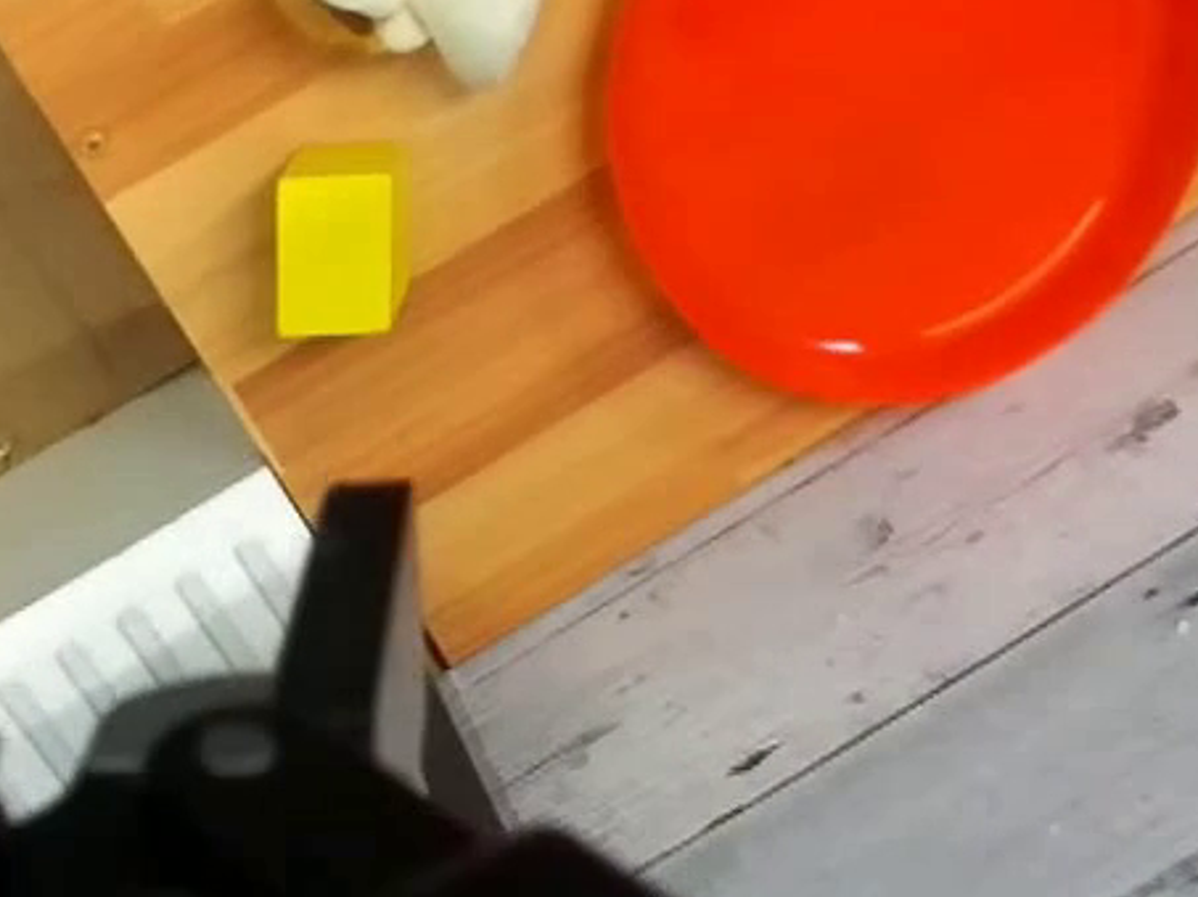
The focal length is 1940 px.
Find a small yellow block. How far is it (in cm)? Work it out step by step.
Pixel: (337, 199)
Endpoints: (340, 147), (344, 335)
Size in the image = sqrt((344 - 340)^2 + (335 - 147)^2) = 188 px
Physical size: about 4.5 cm
Depth = focal length * physical size / size in the image = 1940 * 4.5 / 188 = 46.4 cm
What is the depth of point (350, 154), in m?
0.478
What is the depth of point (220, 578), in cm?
51.2
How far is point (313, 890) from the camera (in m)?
0.099
